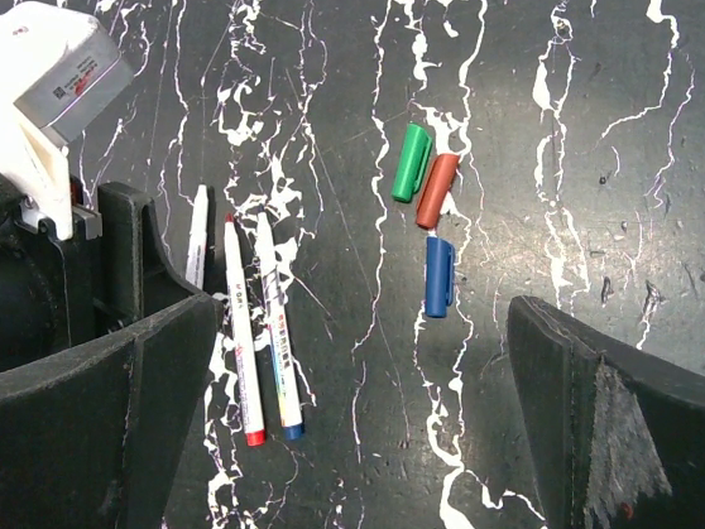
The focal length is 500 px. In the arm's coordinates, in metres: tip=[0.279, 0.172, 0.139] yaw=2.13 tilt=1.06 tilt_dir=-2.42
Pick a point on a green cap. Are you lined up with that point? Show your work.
Green cap: pixel (413, 162)
Spot straight below the gripper: (427, 314)
Gap right in the picture ≈ -0.006 m
Gap up in the picture ≈ 0.081 m
Picture right, in the arm's axes = (cos(yaw), sin(yaw)) = (cos(2.13), sin(2.13)) = (-0.531, 0.848)
Picture up, in the arm's axes = (-sin(yaw), cos(yaw)) = (-0.848, -0.531)
Move = gap right × picture right + gap up × picture up = -0.006 × (-0.531, 0.848) + 0.081 × (-0.848, -0.531) = (-0.066, -0.048) m
Goal = tip + move = (0.279, 0.172) + (-0.066, -0.048) = (0.213, 0.124) m
Length of the move = √((-0.066)² + (-0.048)²) = 0.082 m
Lined up (within 0.02 m)? 0.082 ≥ 0.02, so no
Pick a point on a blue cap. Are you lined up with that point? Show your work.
Blue cap: pixel (440, 275)
Spot straight below the gripper: (427, 314)
Gap right in the picture ≈ 0.007 m
Gap up in the picture ≈ 0.019 m
Picture right, in the arm's axes = (cos(yaw), sin(yaw)) = (cos(2.13), sin(2.13)) = (-0.531, 0.848)
Picture up, in the arm's axes = (-sin(yaw), cos(yaw)) = (-0.848, -0.531)
Move = gap right × picture right + gap up × picture up = 0.007 × (-0.531, 0.848) + 0.019 × (-0.848, -0.531) = (-0.020, -0.004) m
Goal = tip + move = (0.279, 0.172) + (-0.020, -0.004) = (0.259, 0.168) m
Length of the move = √((-0.020)² + (-0.004)²) = 0.02040 m
Lined up (within 0.02 m)? 0.02040 ≥ 0.02, so no
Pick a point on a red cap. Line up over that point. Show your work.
Red cap: pixel (436, 190)
Spot straight below the gripper: (427, 314)
Gap right in the picture ≈ 0.006 m
Gap up in the picture ≈ 0.065 m
Picture right, in the arm's axes = (cos(yaw), sin(yaw)) = (cos(2.13), sin(2.13)) = (-0.531, 0.848)
Picture up, in the arm's axes = (-sin(yaw), cos(yaw)) = (-0.848, -0.531)
Move = gap right × picture right + gap up × picture up = 0.006 × (-0.531, 0.848) + 0.065 × (-0.848, -0.531) = (-0.058, -0.029) m
Goal = tip + move = (0.279, 0.172) + (-0.058, -0.029) = (0.221, 0.143) m
Length of the move = √((-0.058)² + (-0.029)²) = 0.065 m
Lined up to begin with (within 0.02 m)? 0.065 ≥ 0.02, so no
